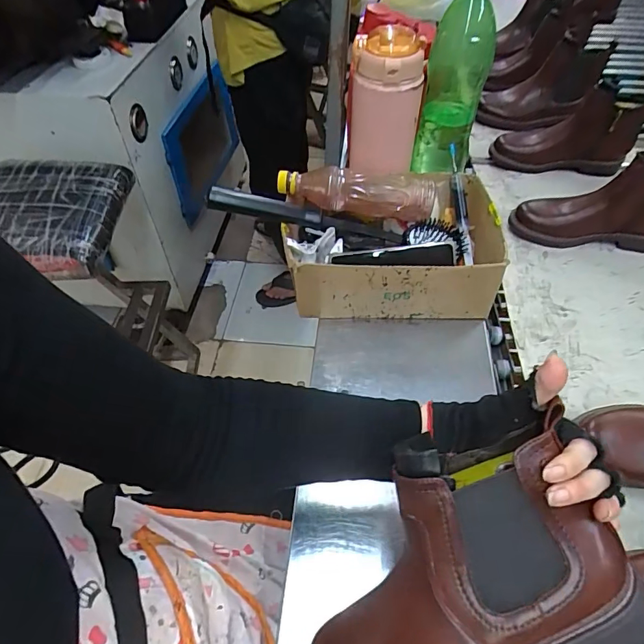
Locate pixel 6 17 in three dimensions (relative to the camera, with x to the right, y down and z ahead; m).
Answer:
(-0.607, -0.587, 0.857)

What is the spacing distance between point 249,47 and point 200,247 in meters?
0.65

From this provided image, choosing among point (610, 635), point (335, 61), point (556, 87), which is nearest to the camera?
point (610, 635)

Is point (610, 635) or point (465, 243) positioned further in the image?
point (465, 243)

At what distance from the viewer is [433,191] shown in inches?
24.47

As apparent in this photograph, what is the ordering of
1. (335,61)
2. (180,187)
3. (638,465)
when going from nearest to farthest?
(638,465) < (335,61) < (180,187)

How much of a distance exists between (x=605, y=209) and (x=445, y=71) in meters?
0.33

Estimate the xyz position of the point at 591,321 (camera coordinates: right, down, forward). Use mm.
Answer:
(391, -1, 646)

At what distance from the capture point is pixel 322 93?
205.0 centimetres

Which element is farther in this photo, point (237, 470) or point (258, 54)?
point (258, 54)

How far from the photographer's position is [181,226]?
54.48 inches

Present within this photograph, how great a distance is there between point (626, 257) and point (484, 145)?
0.42 metres

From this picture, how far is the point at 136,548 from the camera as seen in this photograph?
0.34m

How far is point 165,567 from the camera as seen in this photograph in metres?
0.34

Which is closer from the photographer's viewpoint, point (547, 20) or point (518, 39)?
point (547, 20)

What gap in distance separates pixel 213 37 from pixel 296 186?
2.266 ft

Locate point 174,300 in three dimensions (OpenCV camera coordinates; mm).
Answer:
(-448, -66, 1355)

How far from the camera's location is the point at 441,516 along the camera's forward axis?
0.30 m

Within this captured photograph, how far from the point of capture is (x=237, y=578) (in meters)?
0.43

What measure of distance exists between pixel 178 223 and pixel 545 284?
106.7cm

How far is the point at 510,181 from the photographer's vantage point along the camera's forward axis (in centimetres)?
87.6

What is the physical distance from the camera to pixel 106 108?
935 millimetres

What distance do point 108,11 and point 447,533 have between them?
127.9cm
